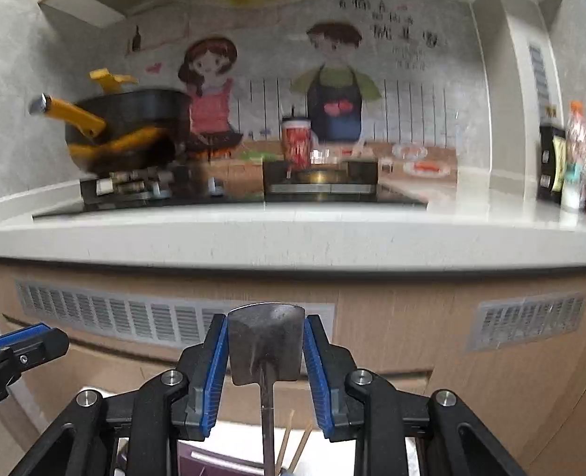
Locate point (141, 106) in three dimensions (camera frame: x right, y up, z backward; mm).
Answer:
(-281, 254, -454)

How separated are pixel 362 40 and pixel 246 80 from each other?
379 mm

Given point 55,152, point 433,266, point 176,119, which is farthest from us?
point 55,152

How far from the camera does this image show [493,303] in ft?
1.01

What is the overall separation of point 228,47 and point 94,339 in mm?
855

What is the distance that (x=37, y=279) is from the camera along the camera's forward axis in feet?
1.15

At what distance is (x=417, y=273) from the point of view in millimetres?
305

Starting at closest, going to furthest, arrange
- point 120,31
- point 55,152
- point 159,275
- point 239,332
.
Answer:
point 239,332 < point 159,275 < point 55,152 < point 120,31

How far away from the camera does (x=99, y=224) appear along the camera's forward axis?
0.945ft

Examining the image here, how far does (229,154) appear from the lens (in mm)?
831

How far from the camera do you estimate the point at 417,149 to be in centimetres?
78.5

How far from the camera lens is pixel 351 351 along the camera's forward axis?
336mm

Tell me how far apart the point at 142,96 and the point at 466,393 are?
0.77 m

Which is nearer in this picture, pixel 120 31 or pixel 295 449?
pixel 295 449

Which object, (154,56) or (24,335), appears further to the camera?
(154,56)

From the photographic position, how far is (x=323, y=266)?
11.18 inches

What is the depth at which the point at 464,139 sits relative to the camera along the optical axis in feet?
2.50

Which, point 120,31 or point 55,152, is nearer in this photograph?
point 55,152

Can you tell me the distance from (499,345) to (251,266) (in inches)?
14.71

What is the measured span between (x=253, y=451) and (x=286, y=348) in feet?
1.14

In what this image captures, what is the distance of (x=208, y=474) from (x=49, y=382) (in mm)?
535

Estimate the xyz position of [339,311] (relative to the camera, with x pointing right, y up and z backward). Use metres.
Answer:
(0.054, -0.083, -0.322)

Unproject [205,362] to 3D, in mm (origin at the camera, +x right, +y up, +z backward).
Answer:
(-26, -38, -80)
